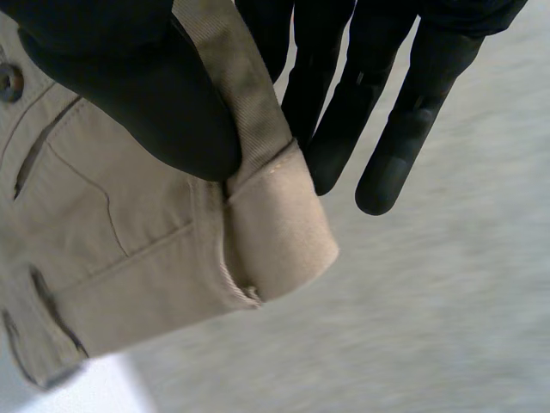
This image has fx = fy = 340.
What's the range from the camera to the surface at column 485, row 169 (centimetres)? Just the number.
57.8
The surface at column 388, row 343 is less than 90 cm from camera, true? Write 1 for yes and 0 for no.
1
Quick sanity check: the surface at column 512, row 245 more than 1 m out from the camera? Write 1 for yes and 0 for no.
0
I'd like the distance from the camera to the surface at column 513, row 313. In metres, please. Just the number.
0.574
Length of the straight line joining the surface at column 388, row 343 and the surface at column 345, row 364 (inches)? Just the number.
3.1
